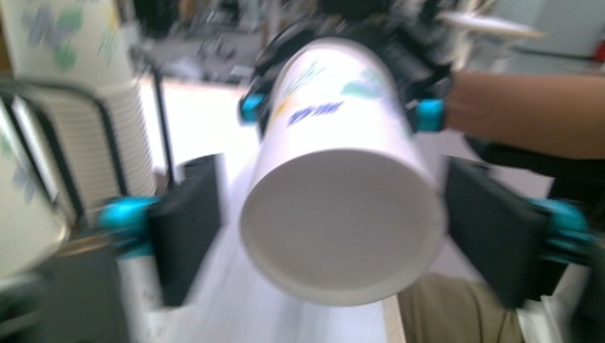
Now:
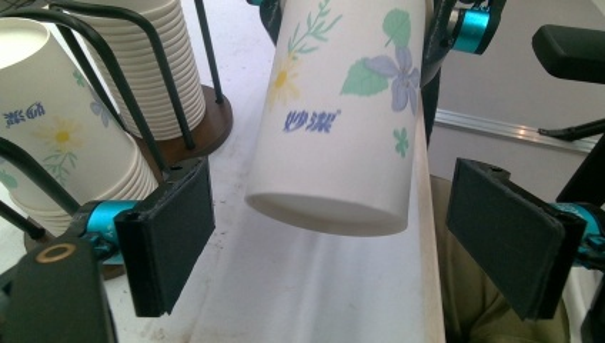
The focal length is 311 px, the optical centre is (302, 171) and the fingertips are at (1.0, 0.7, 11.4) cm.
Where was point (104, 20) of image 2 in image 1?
[60, 102]
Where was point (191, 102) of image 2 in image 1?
[140, 186]
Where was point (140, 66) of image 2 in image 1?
[88, 147]
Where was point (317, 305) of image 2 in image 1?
out of view
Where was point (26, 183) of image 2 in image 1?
out of view
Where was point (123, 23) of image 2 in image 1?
[77, 105]
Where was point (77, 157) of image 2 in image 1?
out of view
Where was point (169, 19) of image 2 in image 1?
[125, 103]
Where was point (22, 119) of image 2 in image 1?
out of view
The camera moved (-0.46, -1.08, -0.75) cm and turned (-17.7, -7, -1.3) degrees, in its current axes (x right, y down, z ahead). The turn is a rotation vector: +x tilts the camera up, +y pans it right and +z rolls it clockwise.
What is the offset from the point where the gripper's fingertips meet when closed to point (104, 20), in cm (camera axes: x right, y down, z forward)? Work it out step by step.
Same point in image 1: (60, 102)
Lens distortion: small
Corrected for the turn = (60, 102) rotated by (17.7, 7, 1.3) degrees = (94, -4)
Disparity in y = -4 - 20 = -24 px
Pixels from centre = -4 - 171 = -175 px
Depth = (focal length * move down - pixels from centre * move ahead) / disparity = (311 * (-1.08) - (-175) * (-0.75)) / (-24) = (-335.88 - 131.25) / (-24) = -467.13 / (-24) = 19.5 cm
Right of the camera: about -12.6 cm
Down from the camera: about -9.6 cm
From the fingertips = (right, down, depth) - fingertips = (-12.6, -9.6, 19.5) - (1.0, 0.7, 11.4) = (-13.6, -10.3, 8.1) cm
Would closing now pinch that exact spot? no
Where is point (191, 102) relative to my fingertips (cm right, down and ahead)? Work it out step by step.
Same point in image 1: (140, 186)
Lens distortion: small
Corrected for the turn = (140, 186) rotated by (17.7, 7, 1.3) degrees = (182, 87)
Disparity in y = 87 - 102 = -15 px
Pixels from centre = 87 - 171 = -84 px
Depth = (focal length * move down - pixels from centre * move ahead) / disparity = (311 * (-1.08) - (-84) * (-0.75)) / (-15) = (-335.88 - 63) / (-15) = -398.88 / (-15) = 26.6 cm
Right of the camera = (x - centre x) * depth / focal length = (191 - 302) * 26.6 / 311 = -9.5 cm
Down from the camera = (y - centre y) * depth / focal length = (102 - 171) * 26.6 / 311 = -5.9 cm
From the fingertips = (right, down, depth) - fingertips = (-9.5, -5.9, 26.6) - (1.0, 0.7, 11.4) = (-10.5, -6.6, 15.2) cm
Would closing now pinch that exact spot? no
